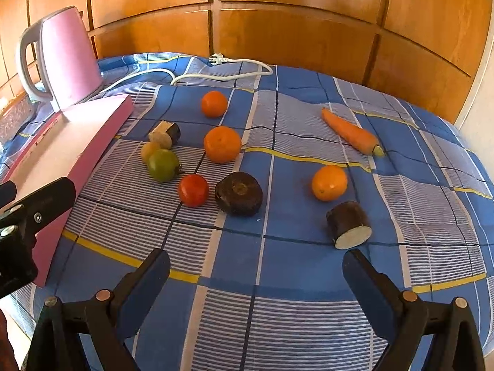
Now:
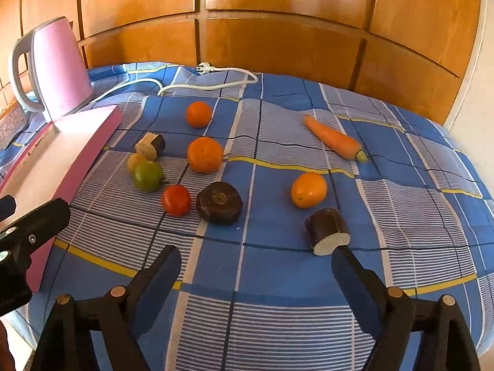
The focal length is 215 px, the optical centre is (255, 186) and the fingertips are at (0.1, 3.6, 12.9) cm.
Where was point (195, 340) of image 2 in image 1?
[214, 337]
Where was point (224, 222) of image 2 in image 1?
[244, 214]
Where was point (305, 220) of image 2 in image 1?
[327, 212]
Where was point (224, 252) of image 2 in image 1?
[243, 244]
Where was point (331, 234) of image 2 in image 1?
[354, 227]
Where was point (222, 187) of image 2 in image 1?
[242, 177]
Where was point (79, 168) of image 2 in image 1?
[89, 157]
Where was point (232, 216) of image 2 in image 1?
[252, 207]
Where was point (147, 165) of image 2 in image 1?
[162, 154]
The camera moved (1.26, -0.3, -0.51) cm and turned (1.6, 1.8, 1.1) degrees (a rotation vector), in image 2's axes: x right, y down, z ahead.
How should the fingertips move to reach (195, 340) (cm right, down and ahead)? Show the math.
Match in image 1: (214, 337)
Lens distortion: too large to triangulate
Estimated depth ≈ 11.8 cm
Right of the camera ≈ -4.2 cm
Down from the camera ≈ 10.8 cm
Offset = (right, down, depth) - fingertips = (-4.2, 10.8, 11.8) - (0.1, 3.6, 12.9) = (-4.3, 7.2, -1.1) cm
If I closed now, would that point be between the fingertips? no
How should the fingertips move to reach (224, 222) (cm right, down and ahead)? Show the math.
Match in image 1: (244, 214)
Lens distortion: small
Without the rotation = (244, 214) rotated by (-1.6, -1.8, -1.1) degrees = (238, 220)
Shift in x = 238 - 224 = 14 px
Pixels from centre = 238 - 255 = -17 px
Depth = (focal length · move right - pixels from centre · move ahead) / shift = (215 · 1.26 - (-17) · (-0.51)) / 14 = (270.9 - 8.67) / 14 = 262.23 / 14 = 18.7 cm
Right of the camera = (x - centre x) · depth / focal length = (224 - 255) · 18.7 / 215 = -2.7 cm
Down from the camera = (y - centre y) · depth / focal length = (222 - 186) · 18.7 / 215 = 3.1 cm
Offset = (right, down, depth) - fingertips = (-2.7, 3.1, 18.7) - (0.1, 3.6, 12.9) = (-2.8, -0.5, 5.8) cm
If I closed now, would that point be between the fingertips? no
